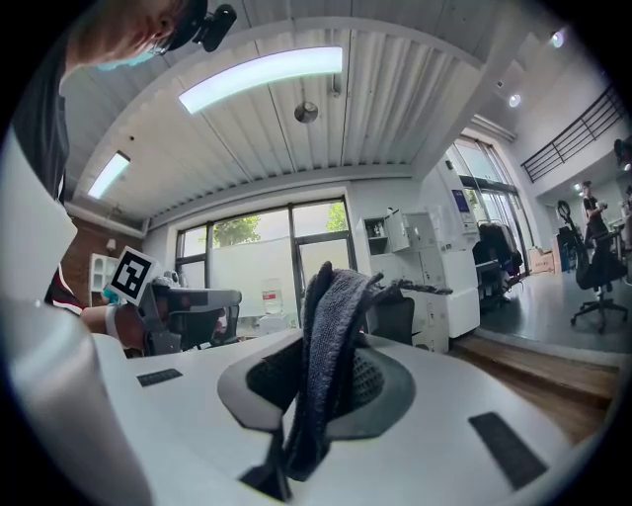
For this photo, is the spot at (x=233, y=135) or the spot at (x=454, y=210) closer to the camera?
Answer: the spot at (x=233, y=135)
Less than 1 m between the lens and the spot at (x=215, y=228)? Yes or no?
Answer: no
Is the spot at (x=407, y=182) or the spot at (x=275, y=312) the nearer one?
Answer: The spot at (x=275, y=312) is the nearer one.
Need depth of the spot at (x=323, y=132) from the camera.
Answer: 1.61 m.
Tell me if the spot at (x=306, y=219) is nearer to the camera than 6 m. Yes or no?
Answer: yes
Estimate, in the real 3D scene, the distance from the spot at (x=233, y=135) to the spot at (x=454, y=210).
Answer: I get 3.67 m.
